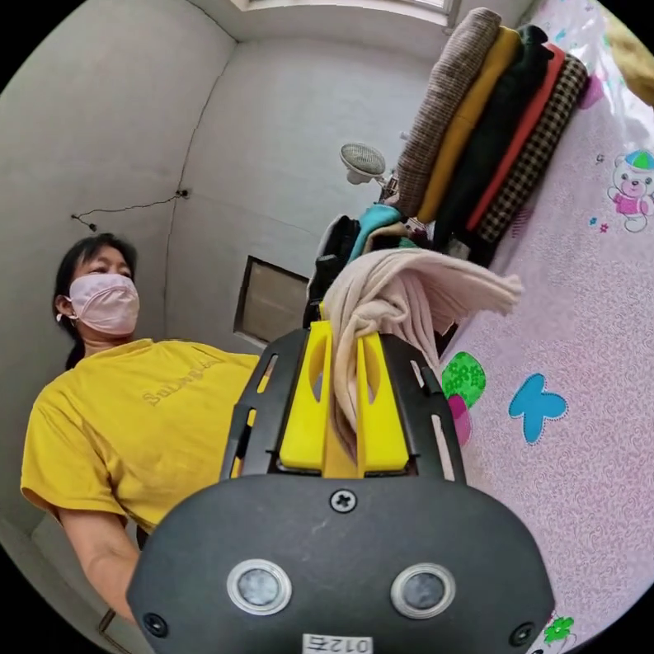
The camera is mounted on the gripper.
**Question:** How far away from the viewer does the spot at pixel (171, 152) sit? No need to be exact. Don't use digits.
**Answer:** One hundred seventy-eight centimetres.

**Question:** From the spot at pixel (171, 152), how far is the spot at pixel (354, 188)? No need to be exact. Don't use digits.
**Answer:** Two hundred ten centimetres.

**Question:** Let me know the depth of the spot at pixel (255, 217). No need to be exact. Don't use digits.
**Answer:** Two hundred twenty-four centimetres.

**Question:** Kindly provide the distance between the spot at pixel (255, 217) and the spot at pixel (447, 365). No need to be exact. Don't use digits.
**Answer:** Two hundred thirty-seven centimetres.

**Question:** Is the spot at pixel (406, 200) out past 30 centimetres from the camera?
**Answer:** Yes.

